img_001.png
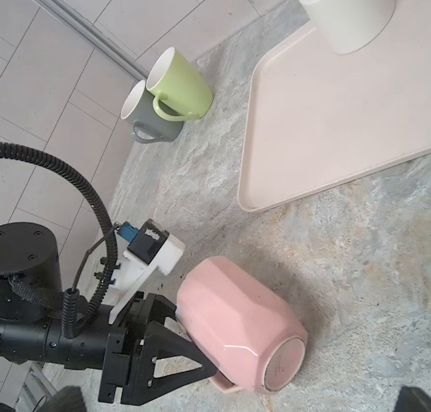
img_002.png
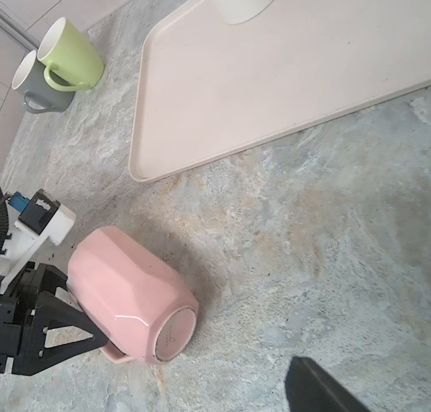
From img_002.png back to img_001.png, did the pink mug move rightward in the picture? yes
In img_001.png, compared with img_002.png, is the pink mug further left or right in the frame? right
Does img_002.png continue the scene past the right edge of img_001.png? yes
